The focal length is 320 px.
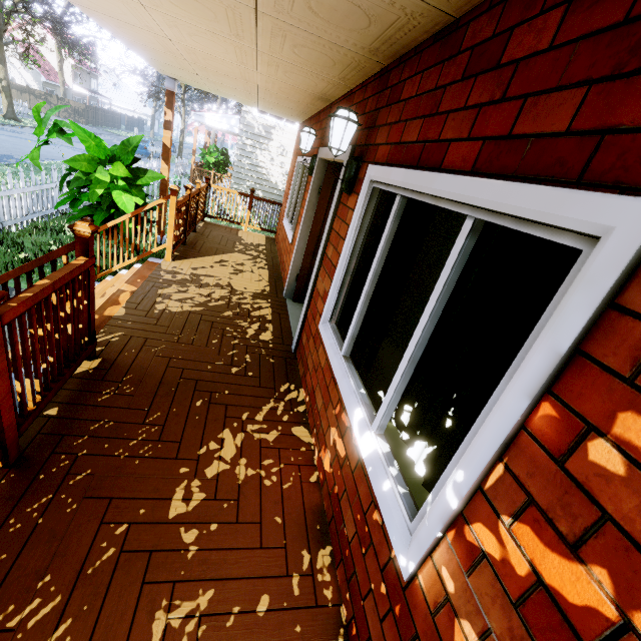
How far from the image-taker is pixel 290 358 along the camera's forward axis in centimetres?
367

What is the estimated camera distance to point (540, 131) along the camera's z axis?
3.28 feet

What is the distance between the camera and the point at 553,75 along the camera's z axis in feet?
3.25

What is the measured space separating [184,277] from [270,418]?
302 centimetres

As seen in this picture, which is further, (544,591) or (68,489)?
(68,489)

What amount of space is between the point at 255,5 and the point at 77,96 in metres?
61.9

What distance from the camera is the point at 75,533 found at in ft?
5.40

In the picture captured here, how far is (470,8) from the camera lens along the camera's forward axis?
1476 mm

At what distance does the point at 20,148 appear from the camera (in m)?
15.2

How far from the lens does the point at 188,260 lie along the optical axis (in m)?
5.49

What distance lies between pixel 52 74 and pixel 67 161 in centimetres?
5563

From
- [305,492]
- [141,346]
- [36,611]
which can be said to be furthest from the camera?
[141,346]

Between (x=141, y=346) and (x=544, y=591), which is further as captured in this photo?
(x=141, y=346)

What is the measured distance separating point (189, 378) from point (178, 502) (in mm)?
1188

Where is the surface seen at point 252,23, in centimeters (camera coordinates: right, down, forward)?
(-52, -227, 245)

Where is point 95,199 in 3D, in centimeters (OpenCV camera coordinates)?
(-362, -194, 516)

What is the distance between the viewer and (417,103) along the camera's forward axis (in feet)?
6.09

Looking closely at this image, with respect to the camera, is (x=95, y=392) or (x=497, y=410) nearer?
(x=497, y=410)

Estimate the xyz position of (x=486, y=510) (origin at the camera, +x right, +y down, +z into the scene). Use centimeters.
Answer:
(49, 57, 96)

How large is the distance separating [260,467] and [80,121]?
52635mm

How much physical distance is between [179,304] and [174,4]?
2831 mm

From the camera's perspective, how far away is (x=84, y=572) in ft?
4.99

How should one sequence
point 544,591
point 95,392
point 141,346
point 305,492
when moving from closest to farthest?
point 544,591, point 305,492, point 95,392, point 141,346
